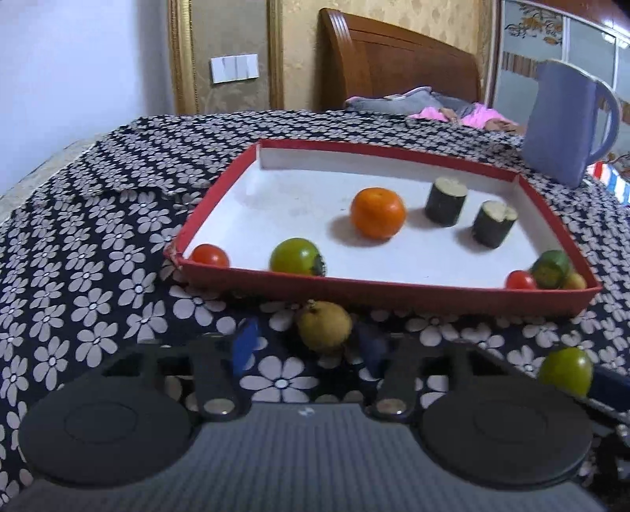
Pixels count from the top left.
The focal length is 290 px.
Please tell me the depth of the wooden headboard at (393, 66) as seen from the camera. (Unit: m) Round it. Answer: Maybe 1.21 metres.
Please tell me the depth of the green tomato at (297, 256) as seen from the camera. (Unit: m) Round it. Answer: Maybe 0.17 metres.
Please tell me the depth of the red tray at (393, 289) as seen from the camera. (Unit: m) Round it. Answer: Maybe 0.15 metres.
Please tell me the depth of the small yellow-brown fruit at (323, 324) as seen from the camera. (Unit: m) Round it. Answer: Maybe 0.14 metres.
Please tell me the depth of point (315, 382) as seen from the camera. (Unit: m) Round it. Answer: Maybe 0.14 metres.
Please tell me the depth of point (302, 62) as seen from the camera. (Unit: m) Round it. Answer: Maybe 1.01 metres.
